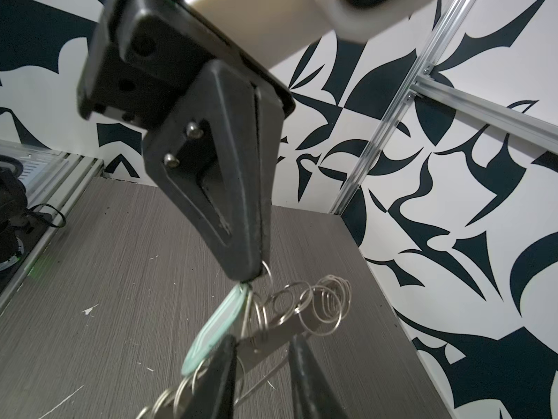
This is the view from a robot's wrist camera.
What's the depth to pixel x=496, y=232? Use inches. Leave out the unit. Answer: 17.5
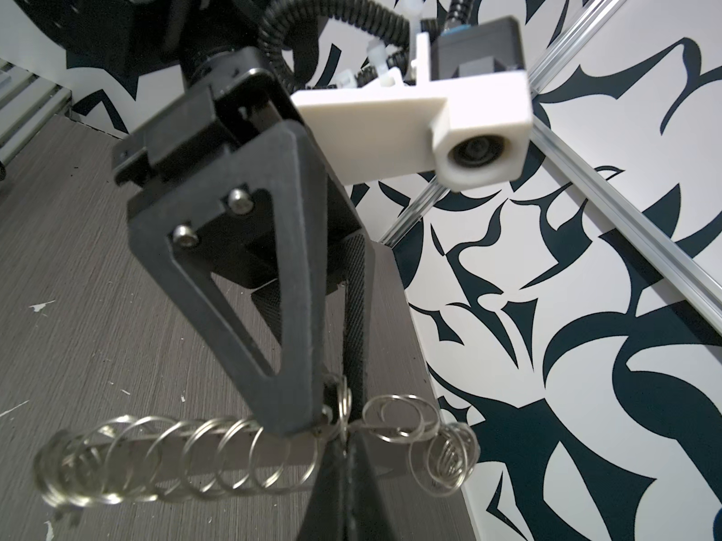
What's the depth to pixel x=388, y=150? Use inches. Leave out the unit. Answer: 4.9
